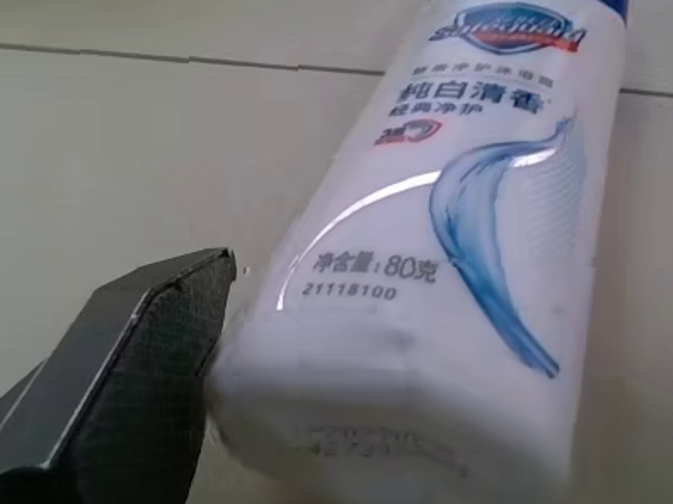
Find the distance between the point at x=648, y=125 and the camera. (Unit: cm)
Approx. 14.8 cm.
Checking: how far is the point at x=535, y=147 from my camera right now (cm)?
Approx. 10.2 cm.
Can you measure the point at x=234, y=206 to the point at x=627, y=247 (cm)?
Approx. 7.8 cm.
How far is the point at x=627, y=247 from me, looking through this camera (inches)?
Approx. 4.7 in.
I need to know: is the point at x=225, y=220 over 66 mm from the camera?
Yes.
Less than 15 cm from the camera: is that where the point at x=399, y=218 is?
Yes.
